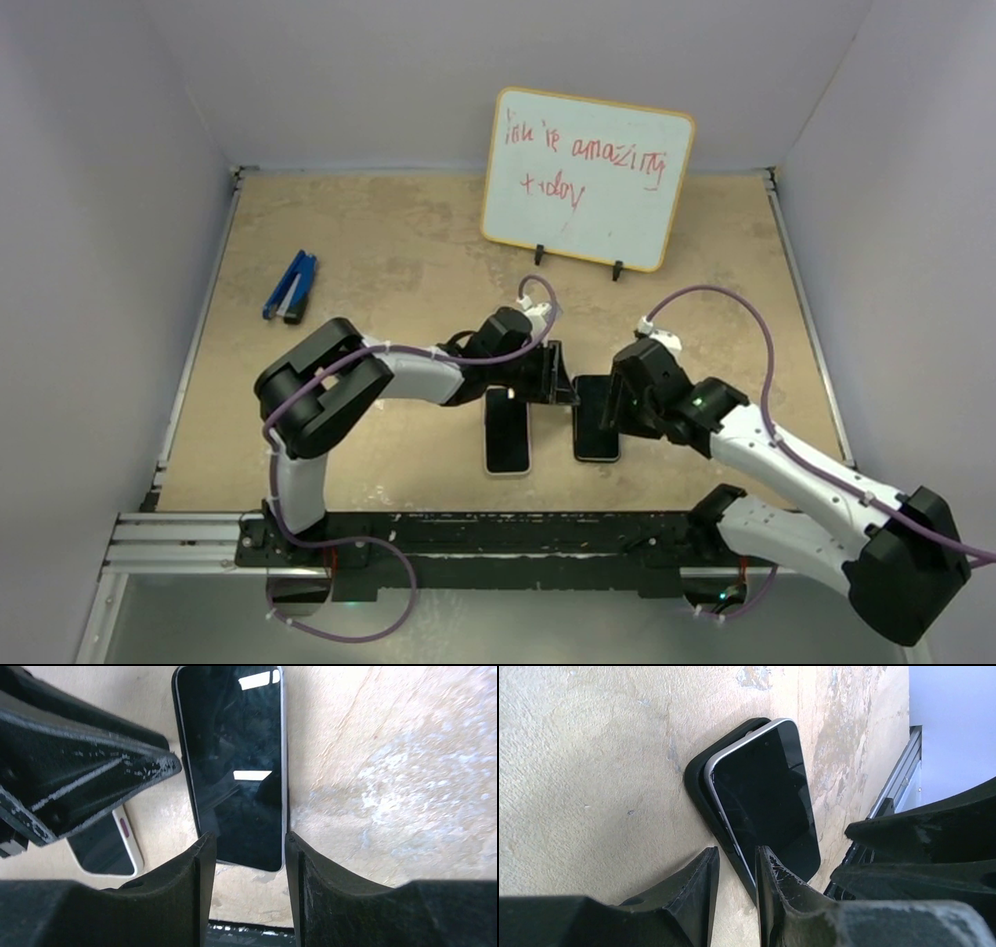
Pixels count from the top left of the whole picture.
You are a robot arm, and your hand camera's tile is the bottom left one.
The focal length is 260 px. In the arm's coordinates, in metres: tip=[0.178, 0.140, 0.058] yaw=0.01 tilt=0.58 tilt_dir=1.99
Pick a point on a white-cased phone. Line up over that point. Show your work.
White-cased phone: at (106, 847)
Going straight down, the gripper lands at: (263, 814)
Gap right in the image: about -0.151 m
Gap up in the image: about -0.048 m
Image right, in the arm's axes = (cos(yaw), sin(yaw)) = (cos(0.01), sin(0.01)) = (1.000, 0.010)
Image up, in the arm's axes = (-sin(yaw), cos(yaw)) = (-0.010, 1.000)
Move = gap right * image right + gap up * image up = -0.151 * (1.000, 0.010) + (-0.048) * (-0.010, 1.000) = (-0.151, -0.050) m
Goal = tip + move = (0.178, 0.140) + (-0.151, -0.050) = (0.027, 0.090) m
Distance to move = sqrt((-0.151)^2 + (-0.050)^2) = 0.159 m
Lined up before the move (within 0.02 m)? 0.159 >= 0.02, so no
